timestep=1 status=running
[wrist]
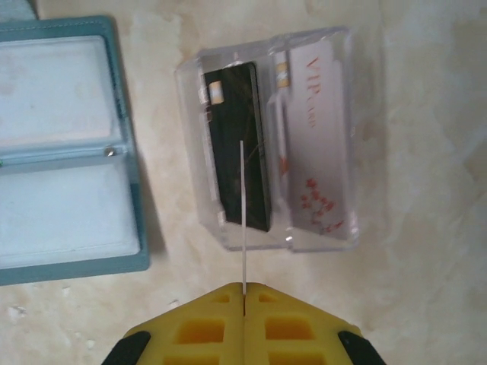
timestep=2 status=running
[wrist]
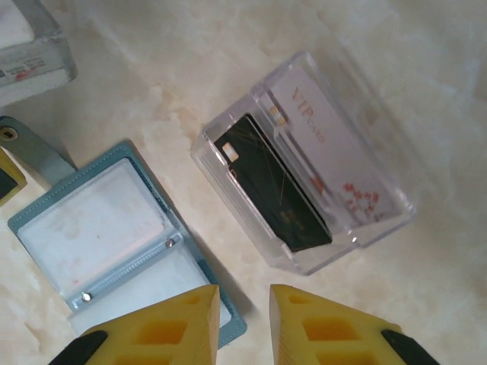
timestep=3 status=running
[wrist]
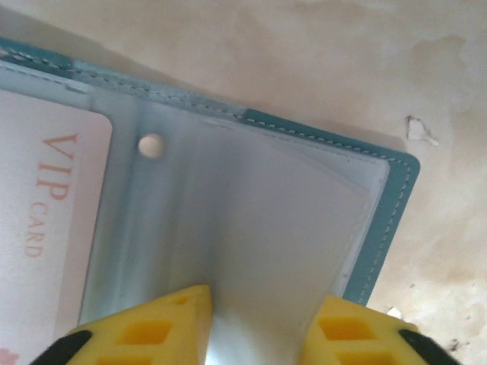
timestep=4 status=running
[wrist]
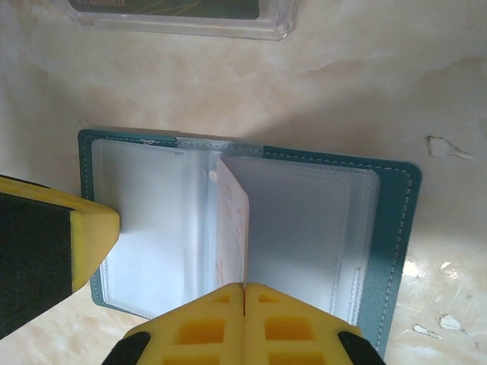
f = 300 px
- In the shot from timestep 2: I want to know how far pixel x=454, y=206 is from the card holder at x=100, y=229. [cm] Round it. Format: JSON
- {"answer_cm": 25}
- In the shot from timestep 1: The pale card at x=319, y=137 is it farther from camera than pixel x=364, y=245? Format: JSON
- {"answer": false}
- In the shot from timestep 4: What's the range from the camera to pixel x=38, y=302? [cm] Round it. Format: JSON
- {"answer_cm": 11}
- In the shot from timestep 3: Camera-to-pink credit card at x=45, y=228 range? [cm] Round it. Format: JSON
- {"answer_cm": 8}
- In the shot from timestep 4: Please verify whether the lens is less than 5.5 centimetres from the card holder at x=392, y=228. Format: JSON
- {"answer": false}
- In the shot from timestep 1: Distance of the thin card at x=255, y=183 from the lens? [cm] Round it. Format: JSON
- {"answer_cm": 15}
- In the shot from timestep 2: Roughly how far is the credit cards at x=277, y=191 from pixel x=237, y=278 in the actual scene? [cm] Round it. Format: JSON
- {"answer_cm": 8}
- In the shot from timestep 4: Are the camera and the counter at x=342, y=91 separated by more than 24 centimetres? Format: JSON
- {"answer": false}
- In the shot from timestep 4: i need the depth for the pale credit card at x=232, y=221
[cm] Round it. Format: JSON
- {"answer_cm": 12}
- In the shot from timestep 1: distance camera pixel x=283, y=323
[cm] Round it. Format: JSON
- {"answer_cm": 7}
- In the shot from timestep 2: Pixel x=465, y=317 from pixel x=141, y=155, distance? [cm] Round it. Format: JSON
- {"answer_cm": 26}
